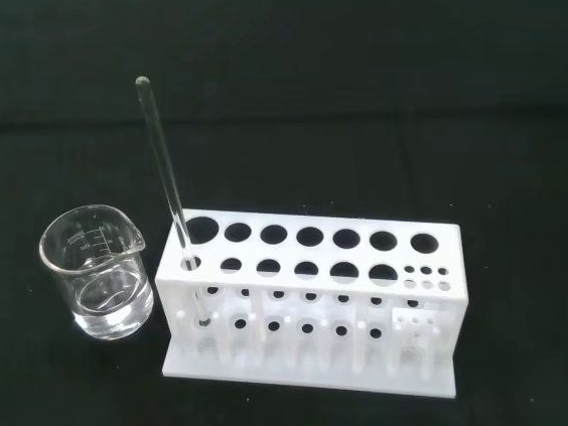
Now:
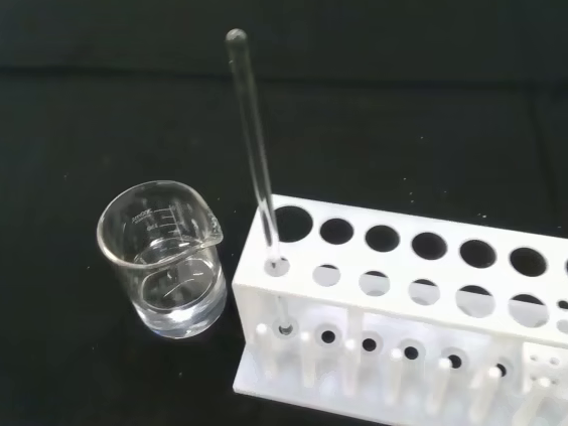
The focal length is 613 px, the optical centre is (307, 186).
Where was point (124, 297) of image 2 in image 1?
[64, 308]
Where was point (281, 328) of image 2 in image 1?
[201, 321]
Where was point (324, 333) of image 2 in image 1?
[237, 322]
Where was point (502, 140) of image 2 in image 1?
[375, 158]
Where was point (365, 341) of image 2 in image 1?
[270, 324]
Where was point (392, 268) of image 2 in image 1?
[281, 255]
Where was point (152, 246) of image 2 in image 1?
[87, 264]
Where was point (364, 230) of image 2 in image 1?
[259, 229]
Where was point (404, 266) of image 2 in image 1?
[291, 253]
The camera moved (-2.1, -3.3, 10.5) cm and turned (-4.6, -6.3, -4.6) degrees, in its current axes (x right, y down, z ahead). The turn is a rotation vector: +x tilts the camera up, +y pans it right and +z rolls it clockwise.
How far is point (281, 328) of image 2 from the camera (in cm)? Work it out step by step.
Same point in image 1: (201, 321)
Lens distortion: small
Without the rotation = (201, 321) rotated by (4.6, 6.3, 4.6) degrees = (262, 263)
Disparity in y = 263 - 328 = -65 px
Pixels from centre = 263 - 186 = 77 px
Depth = (focal length * move down - pixels from centre * move ahead) / disparity = (613 * (-3.3) - 77 * 10.5) / (-65) = (-2022.9 - 808.5) / (-65) = -2831.4 / (-65) = 43.6 cm
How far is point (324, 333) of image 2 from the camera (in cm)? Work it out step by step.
Same point in image 1: (237, 322)
Lens distortion: small
Without the rotation = (237, 322) rotated by (4.6, 6.3, 4.6) degrees = (297, 267)
Disparity in y = 267 - 333 = -66 px
Pixels from centre = 267 - 186 = 81 px
Depth = (focal length * move down - pixels from centre * move ahead) / disparity = (613 * (-3.3) - 81 * 10.5) / (-66) = (-2022.9 - 850.5) / (-66) = -2873.4 / (-66) = 43.5 cm
